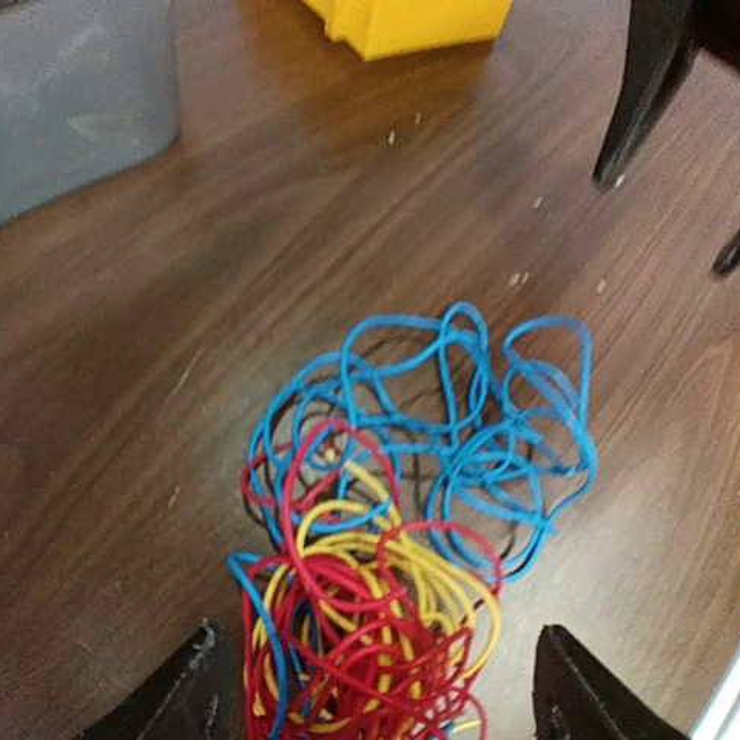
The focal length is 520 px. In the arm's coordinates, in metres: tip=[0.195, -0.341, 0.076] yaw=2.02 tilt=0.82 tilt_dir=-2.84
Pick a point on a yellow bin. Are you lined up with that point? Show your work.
Yellow bin: at (376, 30)
Where the gripper would land, going straight down: (358, 634)
Gap right in the picture ≈ 0.001 m
Gap up in the picture ≈ 0.272 m
Picture right, in the arm's axes = (cos(yaw), sin(yaw)) = (cos(2.02), sin(2.02)) = (-0.434, 0.901)
Picture up, in the arm's axes = (-sin(yaw), cos(yaw)) = (-0.901, -0.434)
Move = gap right × picture right + gap up × picture up = 0.001 × (-0.434, 0.901) + 0.272 × (-0.901, -0.434) = (-0.246, -0.117) m
Target = tip + move = (0.195, -0.341) + (-0.246, -0.117) = (-0.051, -0.458) m
Length of the move = √((-0.246)² + (-0.117)²) = 0.272 m
Lined up (within 0.02 m)? 0.272 ≥ 0.02, so no
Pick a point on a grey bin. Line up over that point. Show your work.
Grey bin: at (45, 96)
Where the gripper would land, going straight down: (358, 634)
Gap right in the picture ≈ -0.120 m
Gap up in the picture ≈ 0.158 m
Picture right, in the arm's axes = (cos(yaw), sin(yaw)) = (cos(2.02), sin(2.02)) = (-0.434, 0.901)
Picture up, in the arm's axes = (-sin(yaw), cos(yaw)) = (-0.901, -0.434)
Move = gap right × picture right + gap up × picture up = -0.120 × (-0.434, 0.901) + 0.158 × (-0.901, -0.434) = (-0.090, -0.177) m
Target = tip + move = (0.195, -0.341) + (-0.090, -0.177) = (0.105, -0.518) m
Length of the move = √((-0.090)² + (-0.177)²) = 0.199 m
Lined up before moving (within 0.02 m)? 0.199 ≥ 0.02, so no
